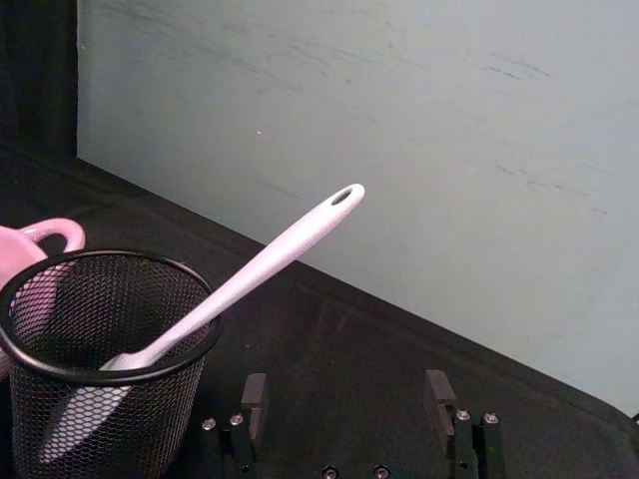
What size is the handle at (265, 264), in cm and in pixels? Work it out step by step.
Physical size: about 13.3 cm
Opposite edges: (144, 359), (363, 188)
Size in pixels = sqrt((363 - 144)^2 + (359 - 188)^2) = 278 px
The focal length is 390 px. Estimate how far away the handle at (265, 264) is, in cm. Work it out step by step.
Depth = focal length * physical size / size in pixels = 390 * 13.3 / 278 = 18.7 cm
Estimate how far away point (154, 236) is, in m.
0.398
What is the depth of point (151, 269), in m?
0.221
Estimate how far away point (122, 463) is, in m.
0.175
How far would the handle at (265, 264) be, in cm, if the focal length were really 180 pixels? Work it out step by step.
Depth = focal length * physical size / size in pixels = 180 * 13.3 / 278 = 8.6 cm
